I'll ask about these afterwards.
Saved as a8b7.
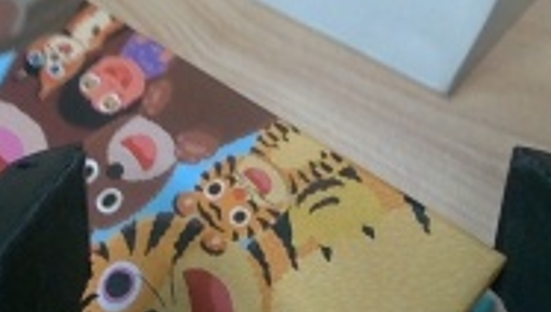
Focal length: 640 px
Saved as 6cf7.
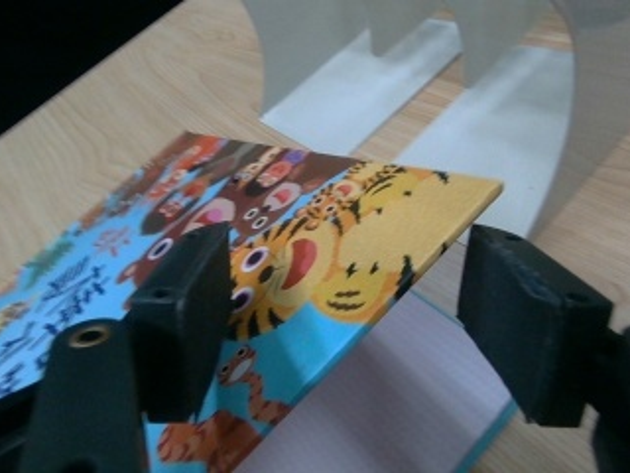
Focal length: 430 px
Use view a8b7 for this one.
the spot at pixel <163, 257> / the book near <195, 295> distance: 0.01 metres.
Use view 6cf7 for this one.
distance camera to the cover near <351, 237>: 0.12 metres.
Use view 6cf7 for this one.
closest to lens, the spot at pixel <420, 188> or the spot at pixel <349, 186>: The spot at pixel <420, 188>.
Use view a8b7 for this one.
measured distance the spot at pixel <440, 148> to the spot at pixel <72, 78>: 0.09 metres.
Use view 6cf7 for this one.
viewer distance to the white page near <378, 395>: 0.16 metres.
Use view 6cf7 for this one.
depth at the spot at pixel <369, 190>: 0.14 metres.
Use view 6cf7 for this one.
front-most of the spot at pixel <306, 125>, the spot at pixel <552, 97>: The spot at pixel <552, 97>.
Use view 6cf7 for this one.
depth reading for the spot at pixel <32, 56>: 0.63 metres.
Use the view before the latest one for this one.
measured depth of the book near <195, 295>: 0.12 metres.
